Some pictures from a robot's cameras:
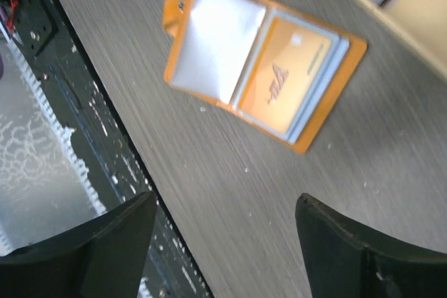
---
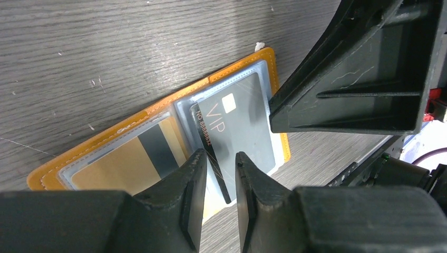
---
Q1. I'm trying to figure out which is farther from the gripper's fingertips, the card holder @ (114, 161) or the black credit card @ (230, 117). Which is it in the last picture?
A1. The card holder

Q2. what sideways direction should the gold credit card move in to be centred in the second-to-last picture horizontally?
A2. Left

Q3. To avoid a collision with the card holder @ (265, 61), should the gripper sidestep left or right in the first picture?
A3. Left

